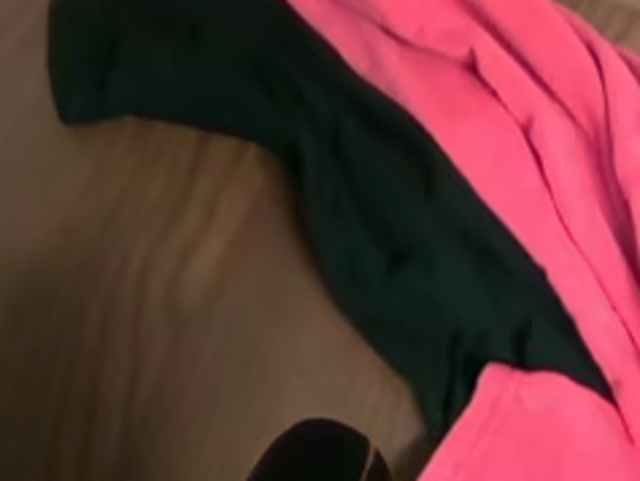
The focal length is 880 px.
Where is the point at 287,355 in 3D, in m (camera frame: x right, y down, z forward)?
(-0.020, 0.066, 0.505)

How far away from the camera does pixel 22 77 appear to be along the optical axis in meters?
0.600

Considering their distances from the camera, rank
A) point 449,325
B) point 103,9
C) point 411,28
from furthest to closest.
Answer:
1. point 103,9
2. point 411,28
3. point 449,325

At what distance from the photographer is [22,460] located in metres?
0.502

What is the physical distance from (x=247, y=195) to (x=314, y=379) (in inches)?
4.84

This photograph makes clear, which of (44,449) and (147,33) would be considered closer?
(44,449)

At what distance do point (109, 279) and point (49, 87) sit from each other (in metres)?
0.143

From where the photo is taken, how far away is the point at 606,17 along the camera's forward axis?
54.6cm

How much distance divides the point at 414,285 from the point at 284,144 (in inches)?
4.73

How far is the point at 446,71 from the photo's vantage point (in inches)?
19.99

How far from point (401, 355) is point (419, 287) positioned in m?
0.041

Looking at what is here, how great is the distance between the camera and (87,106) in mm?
566

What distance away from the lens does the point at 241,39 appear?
1.752ft

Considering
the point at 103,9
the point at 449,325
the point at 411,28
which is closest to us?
the point at 449,325

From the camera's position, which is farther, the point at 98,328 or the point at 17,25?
the point at 17,25

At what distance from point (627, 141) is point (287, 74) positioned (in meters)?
0.187

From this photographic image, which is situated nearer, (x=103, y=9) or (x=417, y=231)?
(x=417, y=231)

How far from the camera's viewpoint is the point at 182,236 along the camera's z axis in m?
0.540

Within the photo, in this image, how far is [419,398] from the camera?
48.1 cm

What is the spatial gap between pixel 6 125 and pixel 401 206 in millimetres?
287

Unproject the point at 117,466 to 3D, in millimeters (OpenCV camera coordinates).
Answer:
(-118, 131, 494)

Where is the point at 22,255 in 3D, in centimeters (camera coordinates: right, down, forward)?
(-19.3, 0.9, 55.1)

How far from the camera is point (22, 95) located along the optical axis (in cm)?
59.4
